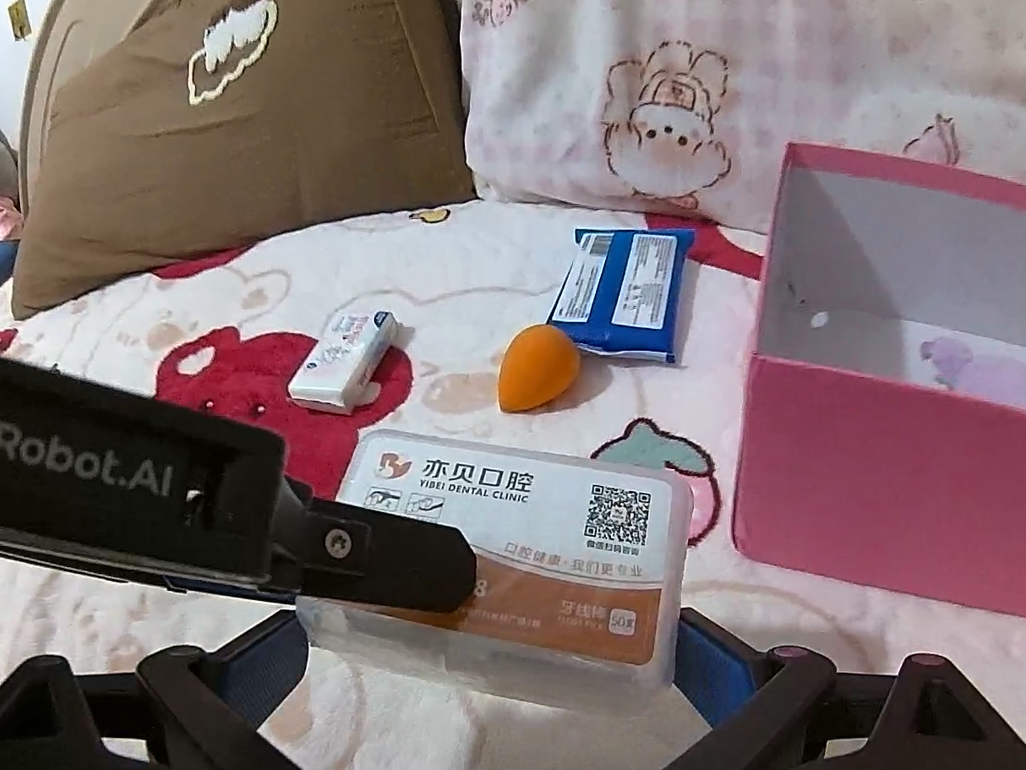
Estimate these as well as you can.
Q1. Would turning the camera right reduce the error in centring the pink box near (x=906, y=273)?
A1. Yes.

Q2. Moving the pink box near (x=906, y=273) the greatest distance sideways to touch a side border, which border, right or left, would it touch?
A2. Left.

